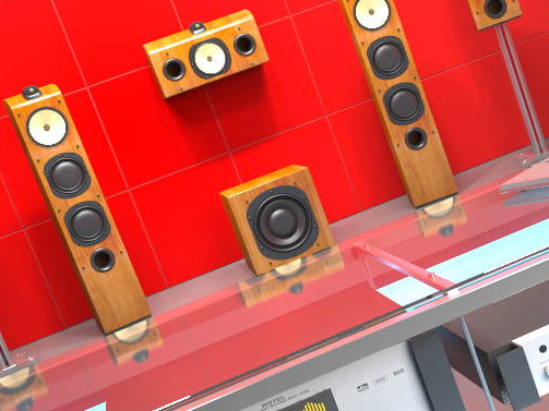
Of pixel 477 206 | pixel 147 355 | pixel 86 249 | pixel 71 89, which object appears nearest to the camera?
pixel 147 355

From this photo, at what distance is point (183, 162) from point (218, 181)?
18 centimetres

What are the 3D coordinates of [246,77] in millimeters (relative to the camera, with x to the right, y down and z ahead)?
(-131, -600, 4607)

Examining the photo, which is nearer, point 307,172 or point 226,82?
point 307,172

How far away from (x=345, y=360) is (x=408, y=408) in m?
0.13

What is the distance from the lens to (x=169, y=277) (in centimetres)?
462

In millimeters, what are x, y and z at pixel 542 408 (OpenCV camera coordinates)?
(347, 262, 1221)

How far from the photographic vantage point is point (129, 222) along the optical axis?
4575 millimetres

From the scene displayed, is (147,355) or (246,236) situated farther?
(246,236)

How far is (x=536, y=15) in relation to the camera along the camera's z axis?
4.80 metres

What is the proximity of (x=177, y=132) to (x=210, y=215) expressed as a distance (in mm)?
417

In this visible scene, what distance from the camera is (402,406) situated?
1193 mm

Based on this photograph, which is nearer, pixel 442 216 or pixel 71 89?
pixel 442 216

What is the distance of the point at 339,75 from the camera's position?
4675mm

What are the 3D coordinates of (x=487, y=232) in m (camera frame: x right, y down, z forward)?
(0.30, 0.04, 1.34)

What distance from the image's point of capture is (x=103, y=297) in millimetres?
4025

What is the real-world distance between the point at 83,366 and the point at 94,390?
0.18m

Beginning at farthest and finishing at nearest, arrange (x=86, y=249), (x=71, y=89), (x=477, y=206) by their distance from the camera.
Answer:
1. (x=71, y=89)
2. (x=86, y=249)
3. (x=477, y=206)

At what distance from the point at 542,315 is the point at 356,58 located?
3504mm

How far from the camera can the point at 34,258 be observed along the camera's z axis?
4.52 meters

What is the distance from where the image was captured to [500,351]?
123 cm

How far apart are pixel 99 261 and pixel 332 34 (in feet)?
5.03

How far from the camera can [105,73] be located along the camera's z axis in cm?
451
